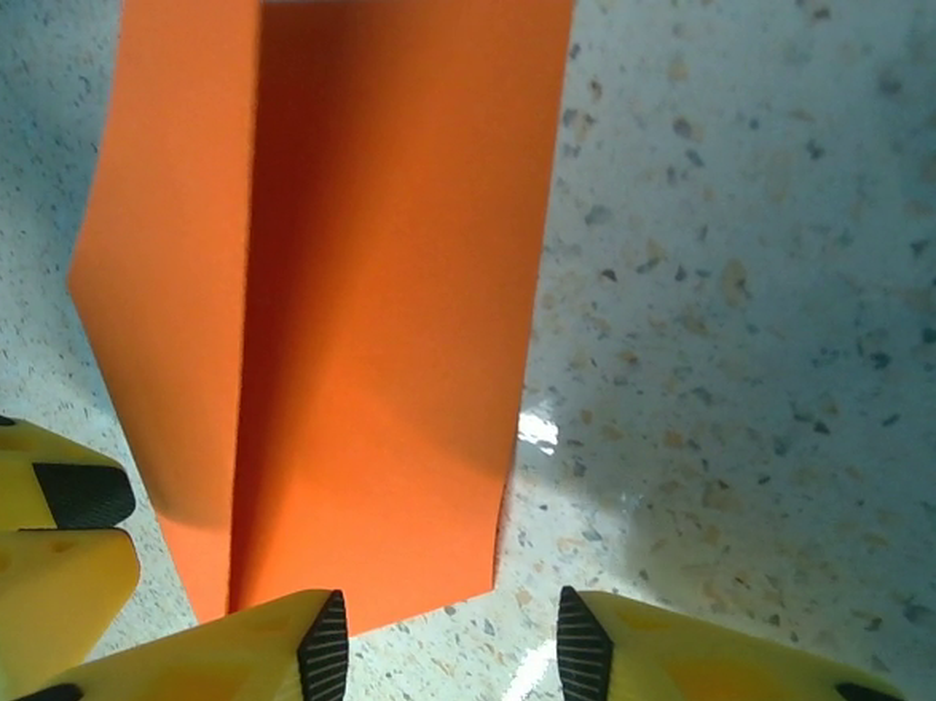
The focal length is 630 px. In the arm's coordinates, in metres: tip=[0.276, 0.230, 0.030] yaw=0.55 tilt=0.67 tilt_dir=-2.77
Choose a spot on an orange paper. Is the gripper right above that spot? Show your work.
Orange paper: at (302, 279)
Where the gripper would land: (534, 547)
Gap right in the picture ~ -0.053 m
Gap up in the picture ~ 0.043 m
Picture right, in the arm's axes = (cos(yaw), sin(yaw)) = (cos(0.55), sin(0.55)) = (0.853, 0.523)
Picture up, in the arm's axes = (-sin(yaw), cos(yaw)) = (-0.523, 0.853)
Move = gap right * picture right + gap up * picture up = -0.053 * (0.853, 0.523) + 0.043 * (-0.523, 0.853) = (-0.068, 0.009) m
Target = tip + move = (0.276, 0.230) + (-0.068, 0.009) = (0.208, 0.239) m
Length of the move = sqrt((-0.068)**2 + 0.009**2) = 0.069 m
Lined up (within 0.02 m)? 0.069 >= 0.02, so no
